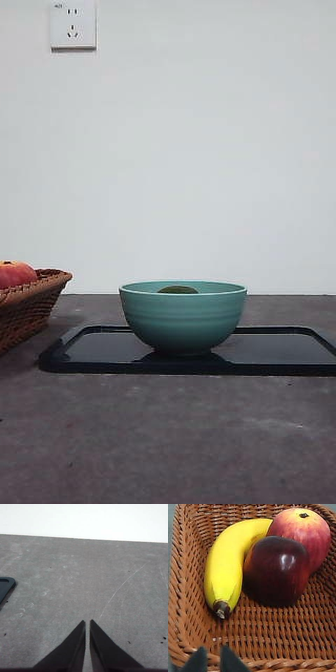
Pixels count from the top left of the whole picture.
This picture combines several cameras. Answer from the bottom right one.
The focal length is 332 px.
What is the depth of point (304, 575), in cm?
31.2
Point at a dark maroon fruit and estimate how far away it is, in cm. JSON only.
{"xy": [278, 571], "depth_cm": 30.5}
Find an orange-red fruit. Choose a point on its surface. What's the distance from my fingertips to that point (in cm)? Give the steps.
Where the fingertips would meet: pixel (216, 656), depth ≈ 12.3 cm
Orange-red fruit: pixel (304, 531), depth ≈ 34.1 cm
Forward = object depth - fingertip depth = 34.1 - 12.3 = 21.8 cm
Right of the fingertips ≈ 9.1 cm
Down from the fingertips ≈ -7.5 cm
Distance = √(forward² + right² + down²) = √(21.8² + 9.1² + (-7.5)²) = 24.8 cm
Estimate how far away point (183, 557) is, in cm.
29.7
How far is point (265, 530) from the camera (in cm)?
39.6
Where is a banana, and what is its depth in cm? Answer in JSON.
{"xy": [229, 565], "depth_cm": 32.1}
